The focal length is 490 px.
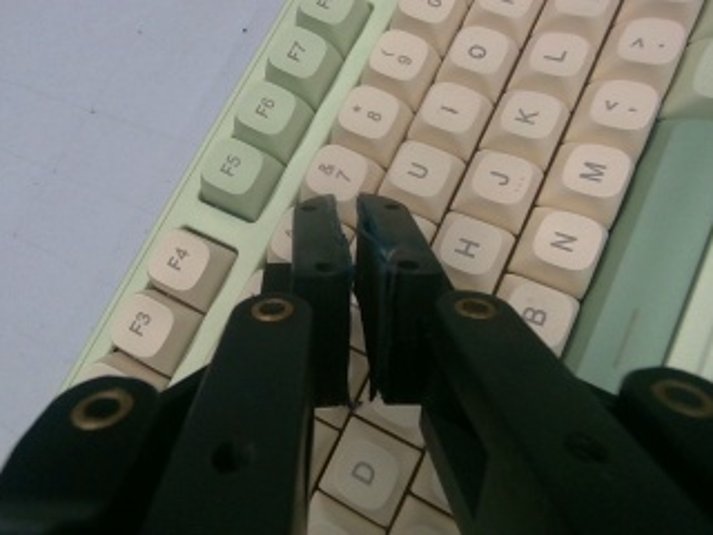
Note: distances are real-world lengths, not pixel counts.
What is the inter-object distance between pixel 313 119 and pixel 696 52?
9.8 cm

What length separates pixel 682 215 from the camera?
0.369ft

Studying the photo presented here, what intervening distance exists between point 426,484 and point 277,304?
56mm

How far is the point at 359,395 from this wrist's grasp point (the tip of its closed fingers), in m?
0.035

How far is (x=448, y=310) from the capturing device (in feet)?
0.258

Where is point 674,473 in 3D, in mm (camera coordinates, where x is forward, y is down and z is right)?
(59, 24, 37)

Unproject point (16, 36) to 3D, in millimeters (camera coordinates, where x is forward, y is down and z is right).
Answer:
(222, -112, -165)

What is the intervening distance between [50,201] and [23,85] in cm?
6.9

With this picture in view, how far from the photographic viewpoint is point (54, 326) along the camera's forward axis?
16.8 centimetres

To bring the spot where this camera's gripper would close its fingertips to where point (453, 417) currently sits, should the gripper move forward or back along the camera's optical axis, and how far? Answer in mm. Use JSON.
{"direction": "back", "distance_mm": 29}

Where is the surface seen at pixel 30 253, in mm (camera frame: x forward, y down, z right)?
(180, -6, -129)

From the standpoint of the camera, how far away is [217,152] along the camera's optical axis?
5.03 inches

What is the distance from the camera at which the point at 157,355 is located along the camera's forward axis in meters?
0.117

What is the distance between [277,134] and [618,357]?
0.319 ft

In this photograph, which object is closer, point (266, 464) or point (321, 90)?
point (266, 464)

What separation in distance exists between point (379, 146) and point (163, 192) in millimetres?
93

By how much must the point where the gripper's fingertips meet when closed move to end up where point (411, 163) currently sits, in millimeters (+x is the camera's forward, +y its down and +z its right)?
(17, -22, 17)

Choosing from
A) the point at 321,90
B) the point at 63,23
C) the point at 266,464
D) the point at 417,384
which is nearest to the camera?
the point at 266,464

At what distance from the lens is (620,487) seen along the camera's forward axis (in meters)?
0.050

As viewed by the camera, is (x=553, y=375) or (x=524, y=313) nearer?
(x=553, y=375)

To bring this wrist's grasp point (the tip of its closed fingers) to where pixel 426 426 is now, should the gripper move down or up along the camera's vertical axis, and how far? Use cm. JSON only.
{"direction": "down", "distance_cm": 3.2}

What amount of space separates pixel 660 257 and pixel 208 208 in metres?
0.112

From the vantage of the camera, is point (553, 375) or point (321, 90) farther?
point (321, 90)

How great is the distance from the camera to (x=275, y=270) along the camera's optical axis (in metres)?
0.095

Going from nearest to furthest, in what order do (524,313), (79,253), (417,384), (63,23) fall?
(417,384)
(524,313)
(79,253)
(63,23)

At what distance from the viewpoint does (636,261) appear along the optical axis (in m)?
0.111

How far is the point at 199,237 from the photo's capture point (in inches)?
4.98
